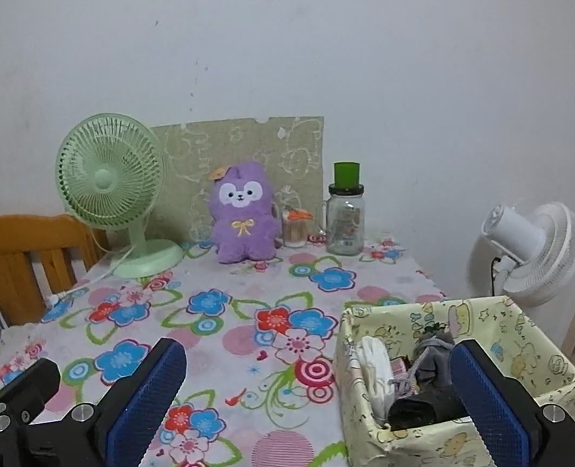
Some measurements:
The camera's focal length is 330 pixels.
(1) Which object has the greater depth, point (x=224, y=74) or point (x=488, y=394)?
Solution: Point (x=224, y=74).
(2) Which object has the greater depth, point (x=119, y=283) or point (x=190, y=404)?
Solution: Point (x=119, y=283).
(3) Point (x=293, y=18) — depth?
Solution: About 64.0 centimetres.
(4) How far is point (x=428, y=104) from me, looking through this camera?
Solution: About 71.6 centimetres.
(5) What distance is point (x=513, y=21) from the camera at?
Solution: About 62.4 centimetres.
